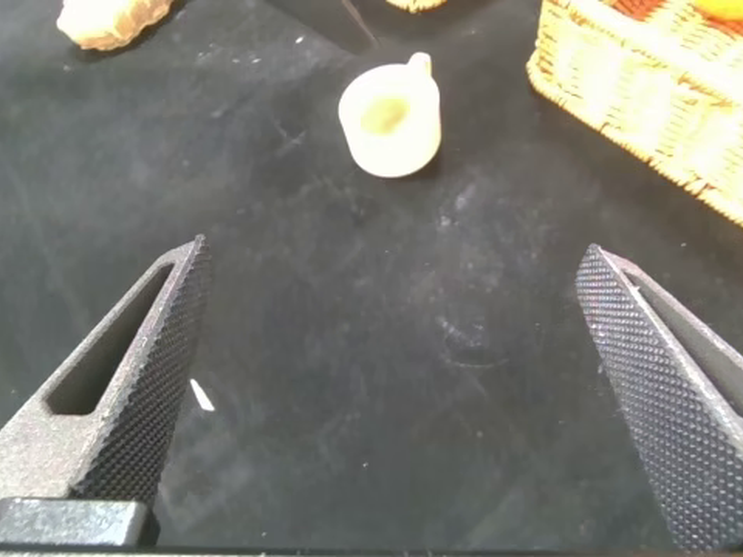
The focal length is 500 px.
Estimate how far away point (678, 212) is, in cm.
25.9
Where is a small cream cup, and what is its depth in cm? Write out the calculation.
Pixel: (389, 101)
Edges: (378, 67), (412, 172)
Size in pixels = √((412 − 378)² + (172 − 67)²) = 110 px
True size ≈ 6.2 cm
Depth = focal length × true size ÷ size in pixels = 500 × 6.2 ÷ 110 = 28.2 cm
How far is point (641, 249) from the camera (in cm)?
25.5
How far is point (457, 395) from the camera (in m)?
0.245
